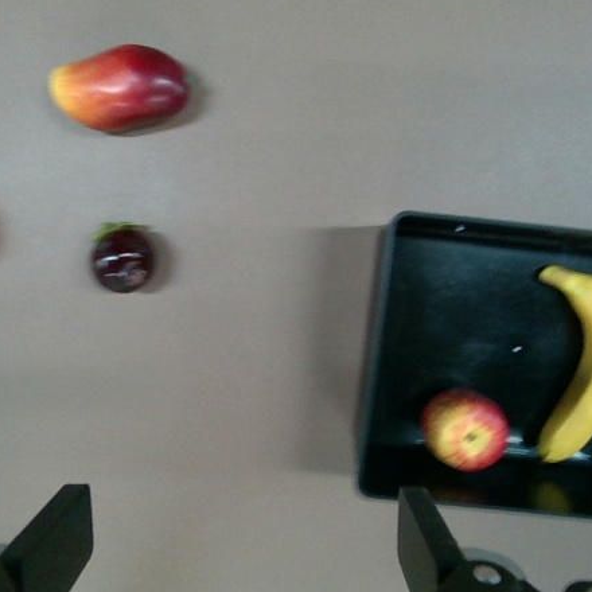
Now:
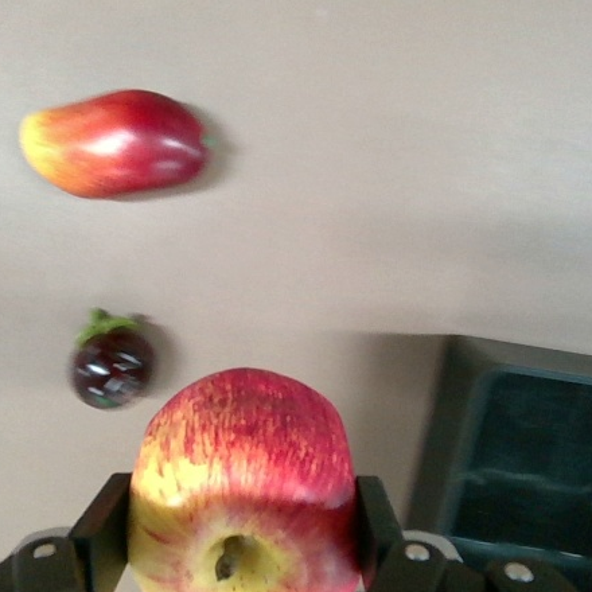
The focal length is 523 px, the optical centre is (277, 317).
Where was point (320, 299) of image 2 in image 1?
[280, 203]
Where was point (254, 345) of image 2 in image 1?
[232, 243]
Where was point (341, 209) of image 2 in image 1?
[291, 131]
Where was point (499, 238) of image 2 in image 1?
[412, 146]
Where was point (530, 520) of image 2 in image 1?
[461, 376]
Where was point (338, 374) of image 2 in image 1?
[298, 263]
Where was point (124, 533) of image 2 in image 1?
on the gripper
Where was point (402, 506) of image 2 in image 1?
[358, 372]
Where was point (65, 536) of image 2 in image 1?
on the gripper
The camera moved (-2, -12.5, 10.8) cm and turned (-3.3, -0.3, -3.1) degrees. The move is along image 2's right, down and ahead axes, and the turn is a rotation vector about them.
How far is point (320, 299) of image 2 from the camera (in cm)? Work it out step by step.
In image 1: (280, 203)
Lens distortion: small
Corrected for the turn = (280, 203) rotated by (3.3, 0.3, 3.1) degrees = (290, 171)
Disparity in y = 171 − 299 = -128 px
Pixels from centre = 171 − 317 = -146 px
Depth = (focal length × move down − pixels from centre × move ahead) ÷ disparity = (523 × (-12.5) − (-146) × 10.8) ÷ (-128) = (-6537.5 − (-1576.8)) ÷ (-128) = -4960.7 ÷ (-128) = 38.8 cm
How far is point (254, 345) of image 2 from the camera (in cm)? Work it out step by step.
In image 1: (232, 243)
Lens distortion: small
Corrected for the turn = (232, 243) rotated by (3.3, 0.3, 3.1) degrees = (239, 210)
Disparity in y = 210 − 345 = -135 px
Pixels from centre = 210 − 317 = -107 px
Depth = (focal length × move down − pixels from centre × move ahead) ÷ disparity = (523 × (-12.5) − (-107) × 10.8) ÷ (-135) = (-6537.5 − (-1155.6)) ÷ (-135) = -5381.9 ÷ (-135) = 39.9 cm
